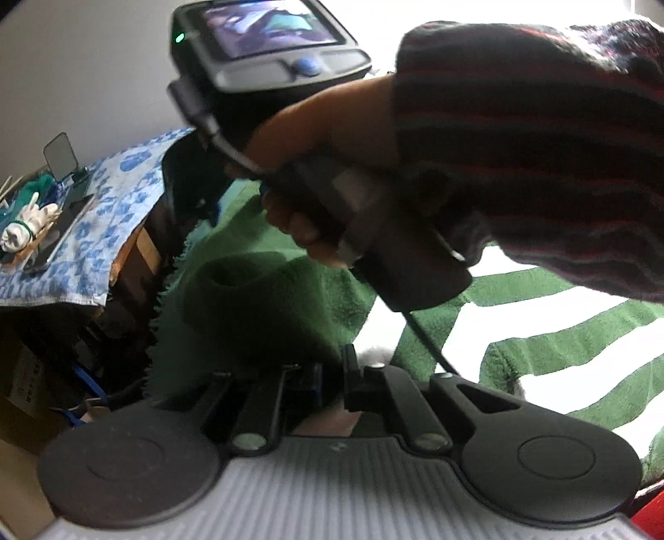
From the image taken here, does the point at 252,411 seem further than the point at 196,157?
No

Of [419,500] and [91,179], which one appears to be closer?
[419,500]

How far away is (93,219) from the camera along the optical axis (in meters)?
0.342

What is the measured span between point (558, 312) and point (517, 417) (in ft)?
0.564

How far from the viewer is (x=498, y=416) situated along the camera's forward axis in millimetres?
65

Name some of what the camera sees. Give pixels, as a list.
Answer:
- striped sleeve (540, 146)

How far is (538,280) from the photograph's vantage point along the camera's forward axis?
0.213 metres

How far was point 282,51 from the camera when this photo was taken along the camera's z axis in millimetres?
106

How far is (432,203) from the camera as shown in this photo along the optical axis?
0.103 m

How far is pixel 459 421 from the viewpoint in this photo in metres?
0.071

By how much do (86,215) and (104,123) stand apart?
39.5 cm

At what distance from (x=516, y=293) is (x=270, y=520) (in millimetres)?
221

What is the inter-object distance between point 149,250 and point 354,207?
56.6 cm

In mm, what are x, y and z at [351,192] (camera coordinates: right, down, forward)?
(4, -30, 110)

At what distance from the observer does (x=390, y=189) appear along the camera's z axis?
0.352 ft

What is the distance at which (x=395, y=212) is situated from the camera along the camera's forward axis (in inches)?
4.30

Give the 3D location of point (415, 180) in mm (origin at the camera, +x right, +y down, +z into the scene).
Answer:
(25, -33, 100)

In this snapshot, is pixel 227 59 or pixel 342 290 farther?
pixel 342 290
